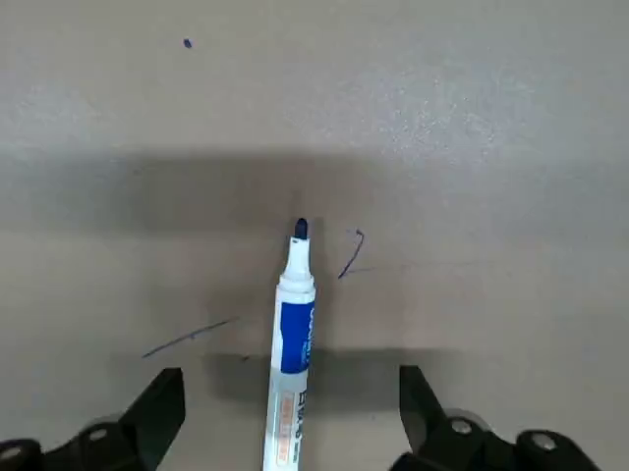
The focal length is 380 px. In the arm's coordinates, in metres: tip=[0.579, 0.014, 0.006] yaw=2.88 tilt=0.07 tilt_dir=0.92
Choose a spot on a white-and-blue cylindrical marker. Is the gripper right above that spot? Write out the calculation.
White-and-blue cylindrical marker: at (293, 363)
Going straight down, the gripper lands at: (294, 370)
Error right in the picture ≈ 0.001 m
Error up in the picture ≈ 0.009 m
Picture right, in the arm's axes = (cos(yaw), sin(yaw)) = (cos(2.88), sin(2.88)) = (-0.966, 0.259)
Picture up, in the arm's axes = (-sin(yaw), cos(yaw)) = (-0.259, -0.966)
Move = error right × picture right + error up × picture up = 0.001 × (-0.966, 0.259) + 0.009 × (-0.259, -0.966) = (-0.003, -0.008) m
New position = tip + move = (0.579, 0.014) + (-0.003, -0.008) = (0.576, 0.006) m
Distance to move = √((-0.003)² + (-0.008)²) = 0.009 m
Lined up (within 0.02 m)? 0.009 < 0.02, so yes
